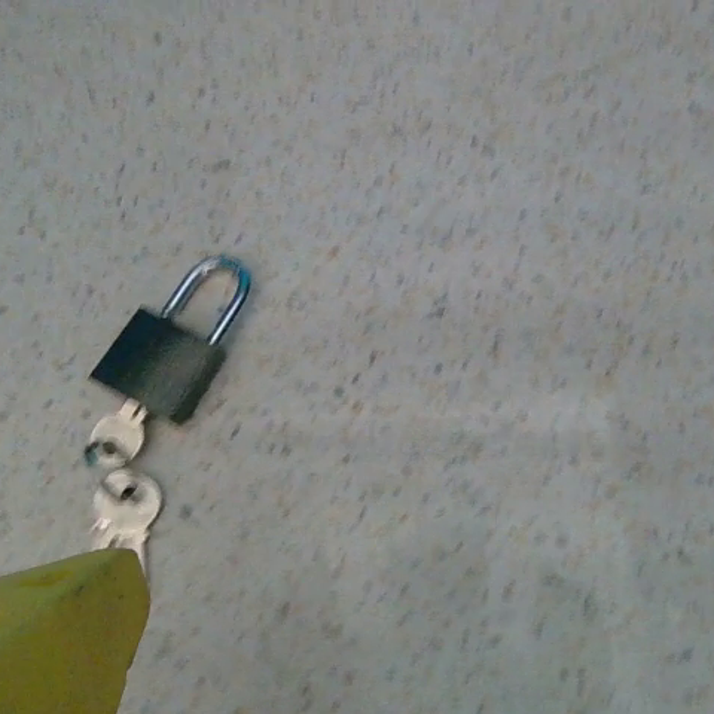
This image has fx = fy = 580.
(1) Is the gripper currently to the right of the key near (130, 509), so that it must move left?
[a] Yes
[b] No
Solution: [a] Yes
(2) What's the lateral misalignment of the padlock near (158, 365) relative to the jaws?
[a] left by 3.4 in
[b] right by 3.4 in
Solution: [a] left by 3.4 in
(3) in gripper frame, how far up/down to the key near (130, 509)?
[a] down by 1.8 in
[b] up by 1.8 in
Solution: [a] down by 1.8 in
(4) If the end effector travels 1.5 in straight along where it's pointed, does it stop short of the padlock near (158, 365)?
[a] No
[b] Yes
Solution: [b] Yes
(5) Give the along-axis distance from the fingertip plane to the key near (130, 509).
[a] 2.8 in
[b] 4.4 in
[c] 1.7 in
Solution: [a] 2.8 in
